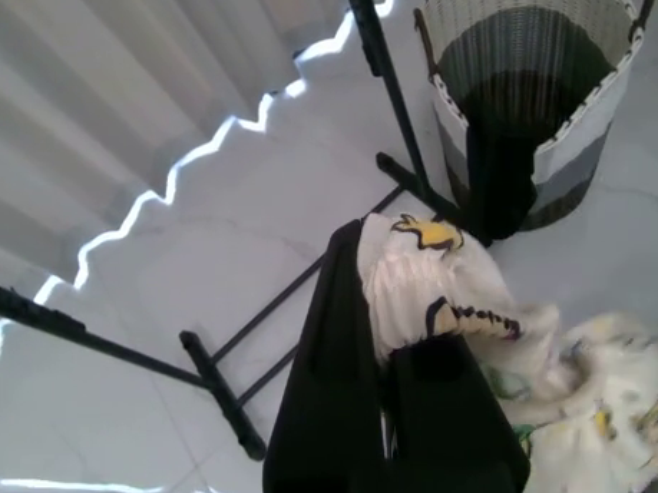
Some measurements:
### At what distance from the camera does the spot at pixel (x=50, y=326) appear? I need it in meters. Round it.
About 0.73m

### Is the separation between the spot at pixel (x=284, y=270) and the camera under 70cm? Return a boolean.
False

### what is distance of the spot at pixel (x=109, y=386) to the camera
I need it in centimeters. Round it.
About 125cm

